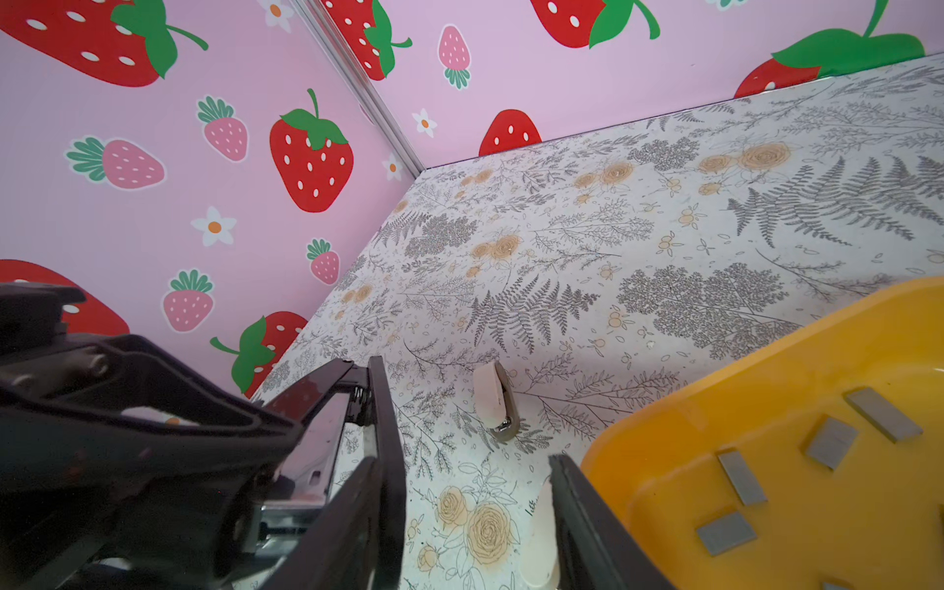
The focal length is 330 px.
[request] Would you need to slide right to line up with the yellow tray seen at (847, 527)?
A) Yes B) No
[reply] A)
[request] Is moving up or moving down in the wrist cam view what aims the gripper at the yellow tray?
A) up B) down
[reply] B)
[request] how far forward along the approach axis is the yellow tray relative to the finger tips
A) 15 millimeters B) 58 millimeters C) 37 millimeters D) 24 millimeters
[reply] C)
